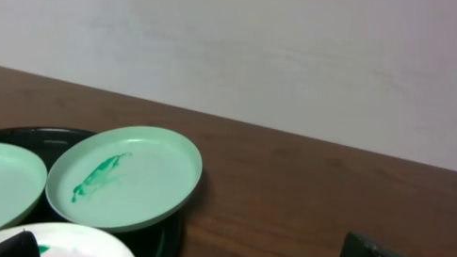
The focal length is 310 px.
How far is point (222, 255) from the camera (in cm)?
31.6
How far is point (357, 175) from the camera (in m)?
0.481
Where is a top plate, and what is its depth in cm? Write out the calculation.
Position in the image: (123, 179)
Edge pixels: (47, 194), (201, 164)
Apparent span = sqrt((201 - 47)^2 + (194 - 164)^2) = 157 px
Physical span ≈ 17.8 cm
Distance from the camera = focal length * physical span / apparent span = 310 * 17.8 / 157 = 35.1 cm
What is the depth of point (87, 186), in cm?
36.7
